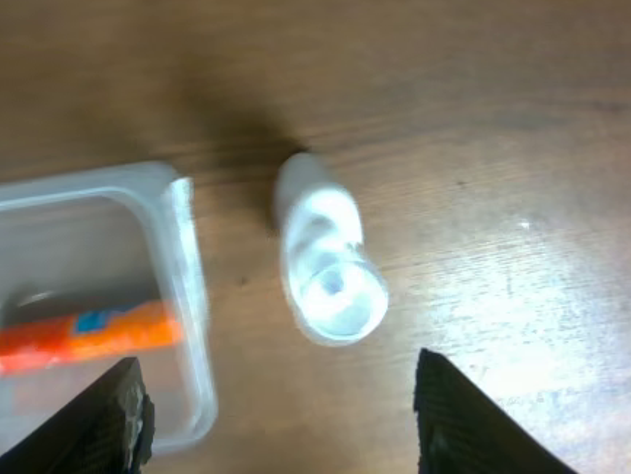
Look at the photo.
Q1. One person says the white bottle at (334, 283) is left of the orange tube in the camera view; another says right. Which word did the correct person use: left or right?
A1. Right.

Q2. Which should a helper touch first if told to work through the objects from left to right in this photo, the white bottle at (334, 283) or the orange tube?
A2. The orange tube.

